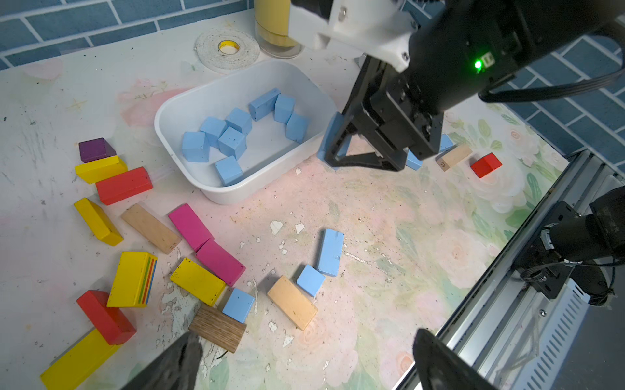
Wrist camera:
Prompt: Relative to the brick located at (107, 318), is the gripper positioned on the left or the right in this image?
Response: right

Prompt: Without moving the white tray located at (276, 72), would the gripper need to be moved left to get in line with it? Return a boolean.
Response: true

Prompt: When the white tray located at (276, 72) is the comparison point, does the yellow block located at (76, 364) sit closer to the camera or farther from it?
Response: closer

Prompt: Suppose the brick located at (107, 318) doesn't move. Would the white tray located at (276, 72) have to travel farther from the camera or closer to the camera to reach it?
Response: closer

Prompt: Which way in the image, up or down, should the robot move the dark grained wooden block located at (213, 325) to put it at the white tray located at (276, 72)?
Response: up

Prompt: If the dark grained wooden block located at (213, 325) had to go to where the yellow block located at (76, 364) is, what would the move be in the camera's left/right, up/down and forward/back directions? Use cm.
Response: left 13.0 cm, down 2.4 cm and back 2.8 cm

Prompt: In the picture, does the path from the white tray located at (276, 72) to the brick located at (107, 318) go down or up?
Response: down

